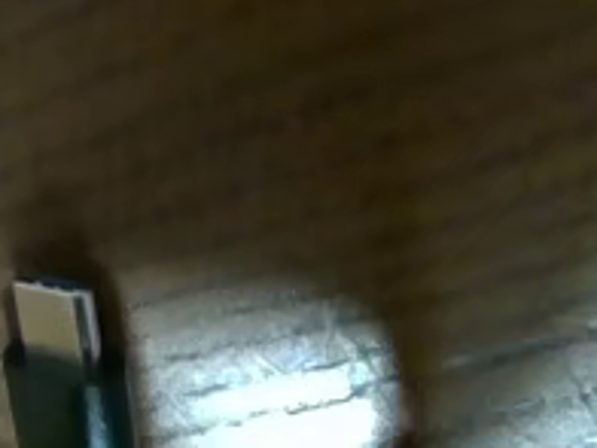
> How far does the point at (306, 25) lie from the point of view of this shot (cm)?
about 7 cm
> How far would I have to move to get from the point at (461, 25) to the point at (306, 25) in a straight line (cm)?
about 1 cm
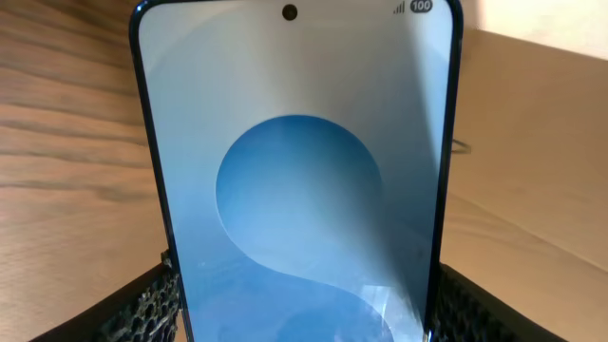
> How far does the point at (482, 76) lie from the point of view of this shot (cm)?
about 79 cm
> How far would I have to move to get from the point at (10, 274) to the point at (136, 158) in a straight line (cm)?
about 8 cm
